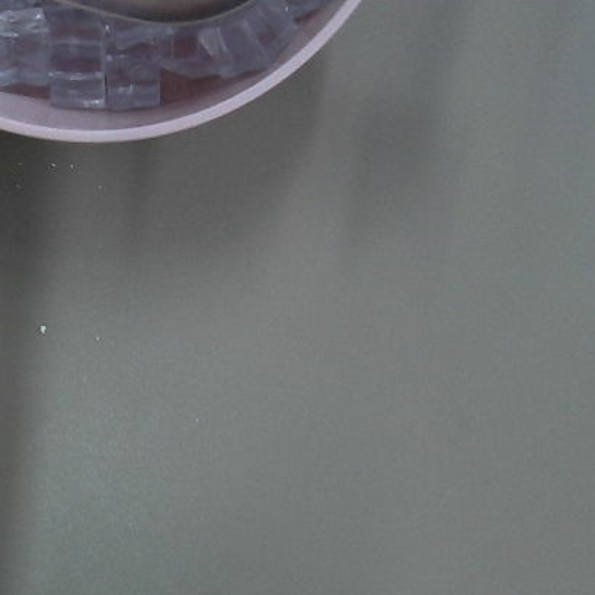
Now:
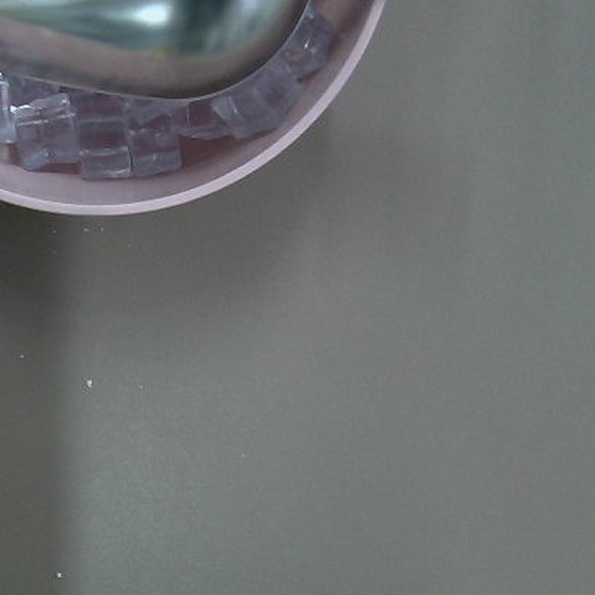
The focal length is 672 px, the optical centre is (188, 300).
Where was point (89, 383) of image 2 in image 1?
[43, 329]
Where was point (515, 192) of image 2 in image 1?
[509, 173]
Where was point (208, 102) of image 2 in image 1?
[195, 32]
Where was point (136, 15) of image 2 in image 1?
out of view
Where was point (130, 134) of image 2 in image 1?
[106, 60]
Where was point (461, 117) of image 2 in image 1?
[463, 87]
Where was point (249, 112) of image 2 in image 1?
[238, 50]
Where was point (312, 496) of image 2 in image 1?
[264, 468]
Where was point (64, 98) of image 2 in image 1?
[39, 12]
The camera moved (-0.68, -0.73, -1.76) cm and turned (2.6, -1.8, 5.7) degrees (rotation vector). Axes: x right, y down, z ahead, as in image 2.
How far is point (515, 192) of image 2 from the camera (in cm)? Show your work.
In image 1: (509, 173)
Lens distortion: small
Without the rotation = (509, 173) rotated by (-2.6, 1.8, -5.7) degrees = (519, 170)
Shift in y = 170 − 192 = -22 px
Pixels from centre = 170 − 300 = -130 px
Depth = (focal length × move down − pixels from centre × move ahead) / shift = (672 × (-0.73) − (-130) × (-1.76)) / (-22) = (-490.56 − 228.8) / (-22) = -719.36 / (-22) = 32.7 cm
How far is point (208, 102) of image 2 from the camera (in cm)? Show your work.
In image 1: (195, 32)
Lens distortion: small
Without the rotation = (195, 32) rotated by (-2.6, 1.8, -5.7) degrees = (191, 66)
Shift in y = 66 − 102 = -36 px
Pixels from centre = 66 − 300 = -234 px
Depth = (focal length × move down − pixels from centre × move ahead) / shift = (672 × (-0.73) − (-234) × (-1.76)) / (-36) = (-490.56 − 411.84) / (-36) = -902.4 / (-36) = 25.1 cm
